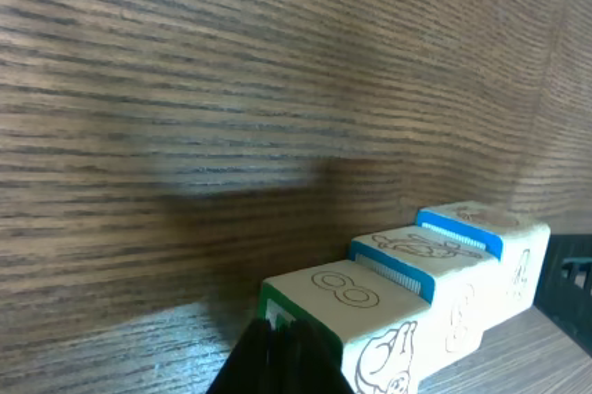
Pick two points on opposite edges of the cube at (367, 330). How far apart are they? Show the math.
Physical size ≈ 3.7 cm
Edge pixels: (301, 271), (419, 377)
Size in the image = √((419 - 301)² + (377 - 271)²) = 159 px
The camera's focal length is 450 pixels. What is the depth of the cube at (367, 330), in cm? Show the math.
Depth = focal length · physical size / size in the image = 450 · 3.7 / 159 = 10.5 cm
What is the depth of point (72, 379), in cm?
9.0
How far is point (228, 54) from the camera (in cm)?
9.4
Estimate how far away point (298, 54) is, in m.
0.10
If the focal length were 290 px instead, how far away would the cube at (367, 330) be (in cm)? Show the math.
Depth = focal length · physical size / size in the image = 290 · 3.7 / 159 = 6.7 cm
